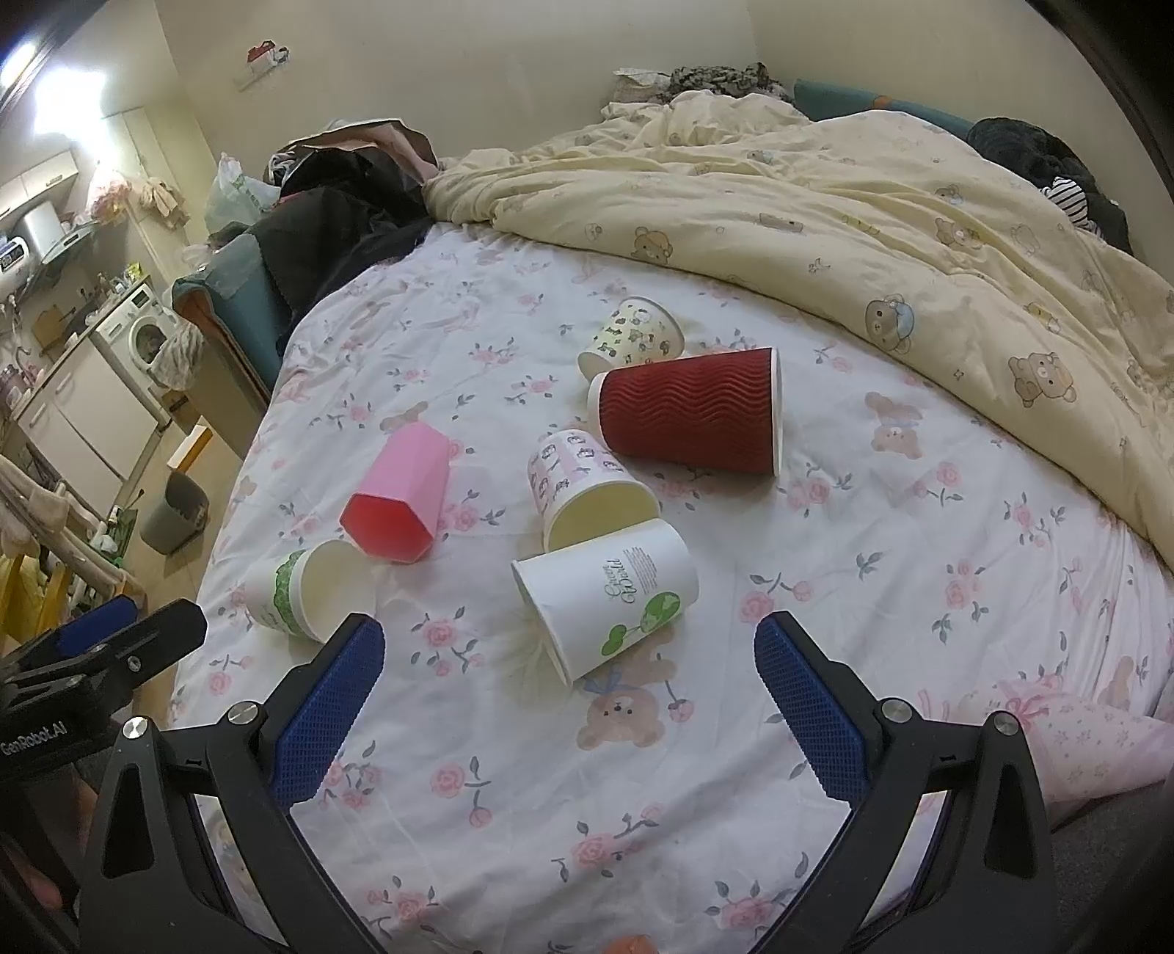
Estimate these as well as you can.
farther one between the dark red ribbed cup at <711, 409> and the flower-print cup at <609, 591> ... dark red ribbed cup
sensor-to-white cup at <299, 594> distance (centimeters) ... 22.8
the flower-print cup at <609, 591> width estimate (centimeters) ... 5.6
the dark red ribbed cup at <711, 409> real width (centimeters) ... 6.9
